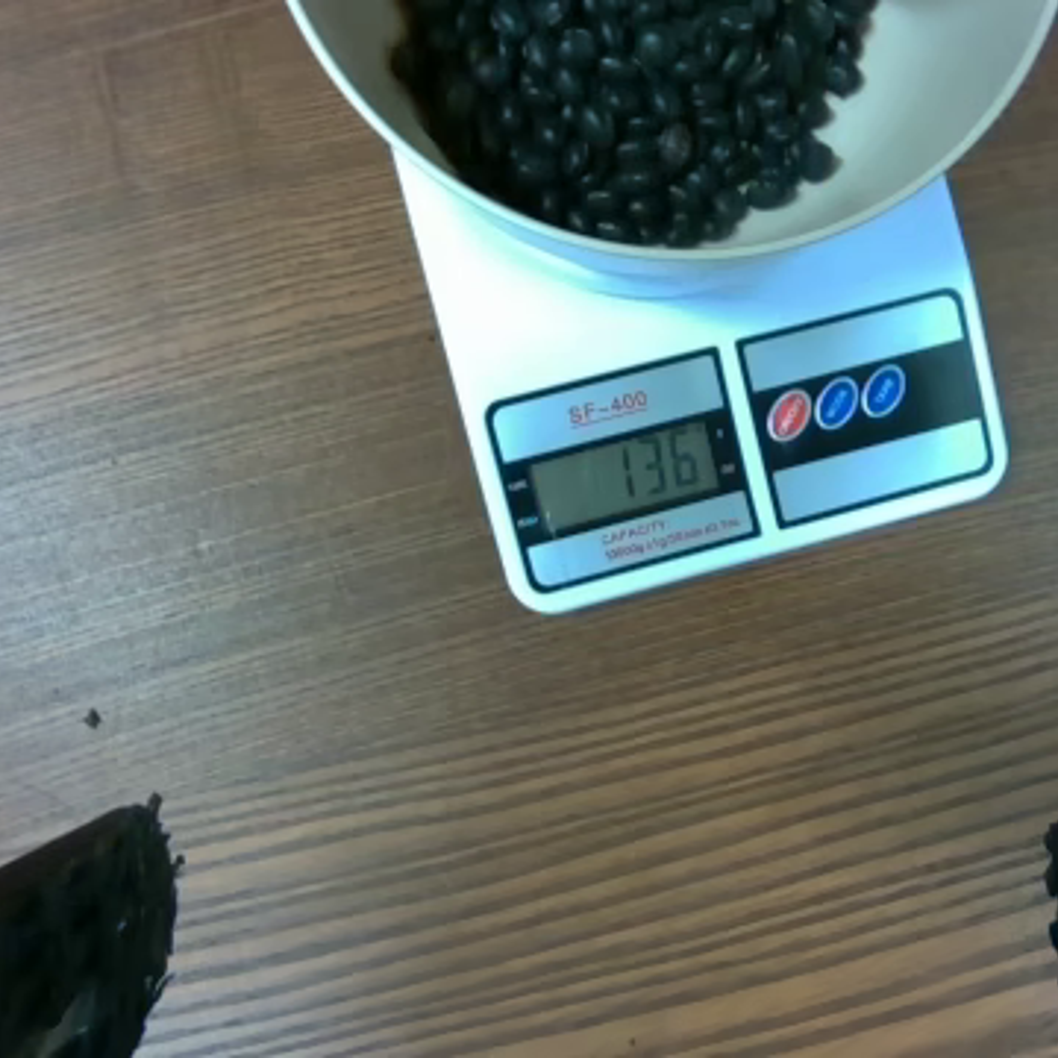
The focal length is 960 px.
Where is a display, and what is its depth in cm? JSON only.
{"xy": [639, 471], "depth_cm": 27.1}
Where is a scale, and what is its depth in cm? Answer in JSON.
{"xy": [715, 424], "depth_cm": 27.2}
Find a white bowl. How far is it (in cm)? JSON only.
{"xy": [950, 48], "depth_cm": 22.2}
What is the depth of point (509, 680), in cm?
28.6
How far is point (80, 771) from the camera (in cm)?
27.4
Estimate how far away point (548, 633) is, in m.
0.287
